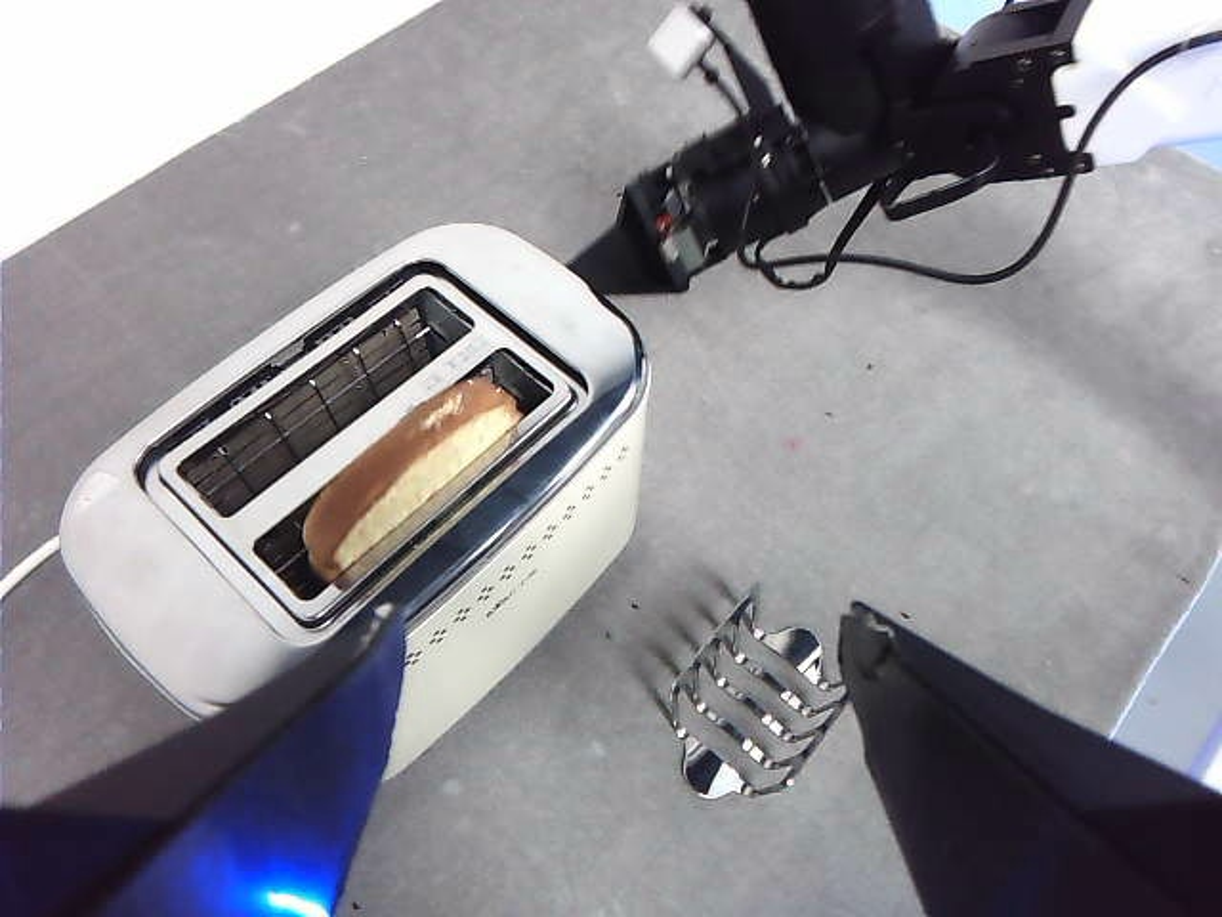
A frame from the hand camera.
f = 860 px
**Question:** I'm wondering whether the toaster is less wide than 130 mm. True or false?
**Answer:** false

